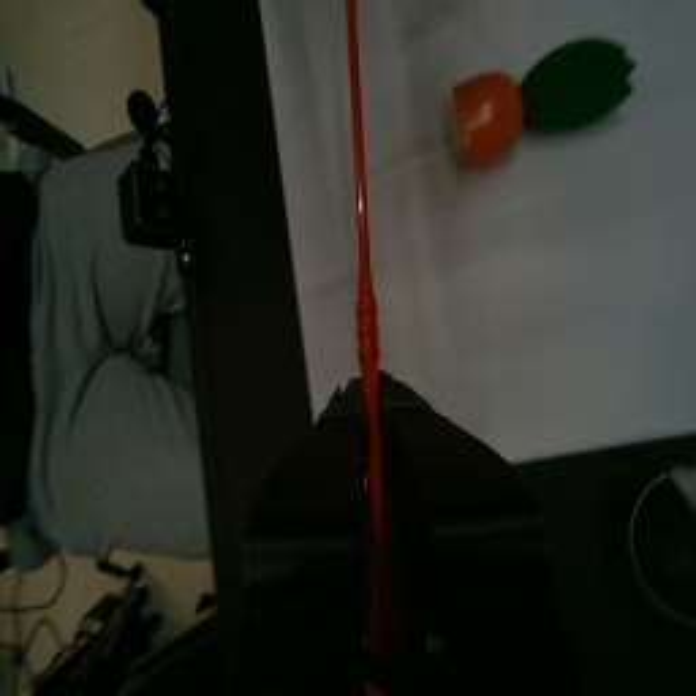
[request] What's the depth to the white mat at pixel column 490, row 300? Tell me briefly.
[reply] Estimated at 9.9 inches.
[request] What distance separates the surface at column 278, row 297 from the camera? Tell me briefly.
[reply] It's roughly 12.1 inches from the lens.
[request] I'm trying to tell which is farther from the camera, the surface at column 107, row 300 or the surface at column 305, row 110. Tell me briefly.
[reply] The surface at column 107, row 300, it's more distant.
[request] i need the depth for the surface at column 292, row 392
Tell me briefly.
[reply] About 11.8 inches from the camera.
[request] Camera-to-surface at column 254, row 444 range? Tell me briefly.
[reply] About 12.2 inches from the camera.
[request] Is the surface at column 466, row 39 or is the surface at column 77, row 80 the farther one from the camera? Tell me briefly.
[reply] Probably the surface at column 77, row 80.
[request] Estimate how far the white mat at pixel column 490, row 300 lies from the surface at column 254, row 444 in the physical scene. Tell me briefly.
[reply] Close to 7.0 inches.
